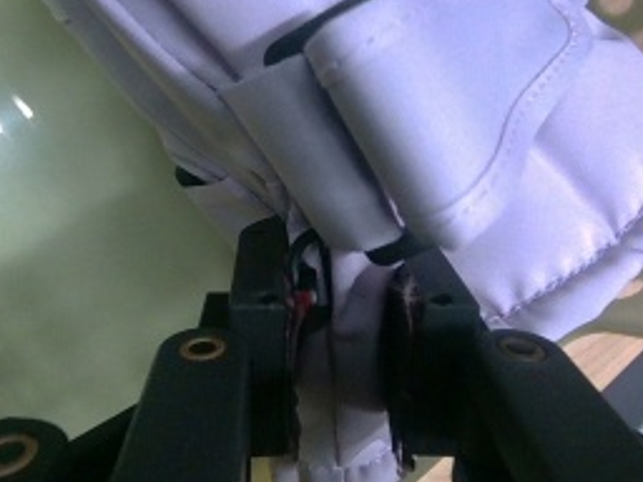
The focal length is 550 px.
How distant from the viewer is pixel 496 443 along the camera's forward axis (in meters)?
0.069

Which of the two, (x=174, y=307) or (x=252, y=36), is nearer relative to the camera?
(x=252, y=36)

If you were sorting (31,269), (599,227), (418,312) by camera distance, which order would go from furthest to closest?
(31,269), (599,227), (418,312)

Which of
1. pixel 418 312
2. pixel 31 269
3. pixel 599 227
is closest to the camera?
pixel 418 312

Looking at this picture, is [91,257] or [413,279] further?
[91,257]

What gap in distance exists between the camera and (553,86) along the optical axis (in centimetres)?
9.0

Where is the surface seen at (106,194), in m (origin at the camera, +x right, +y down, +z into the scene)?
(-0.066, -0.014, 0.162)

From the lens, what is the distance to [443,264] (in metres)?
0.087

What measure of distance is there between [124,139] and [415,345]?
124 millimetres

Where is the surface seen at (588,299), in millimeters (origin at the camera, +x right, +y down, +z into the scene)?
(50, 11, 106)

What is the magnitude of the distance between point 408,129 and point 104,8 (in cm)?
5.1

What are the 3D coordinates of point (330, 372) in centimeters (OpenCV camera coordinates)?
(0.1, 2.1, 8.7)

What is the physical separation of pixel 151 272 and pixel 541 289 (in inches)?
4.47

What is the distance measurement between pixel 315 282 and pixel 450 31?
42 mm

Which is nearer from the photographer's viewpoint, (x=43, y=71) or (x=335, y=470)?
(x=335, y=470)

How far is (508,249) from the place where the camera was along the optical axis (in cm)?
10.2

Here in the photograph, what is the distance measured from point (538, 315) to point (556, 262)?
10 mm

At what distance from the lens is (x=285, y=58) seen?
7.9 centimetres

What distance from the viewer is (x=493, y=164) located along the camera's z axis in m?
0.083

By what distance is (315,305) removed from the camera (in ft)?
0.285

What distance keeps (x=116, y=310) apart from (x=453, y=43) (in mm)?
127

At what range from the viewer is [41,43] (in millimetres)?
156

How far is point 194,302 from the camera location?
17.4 centimetres
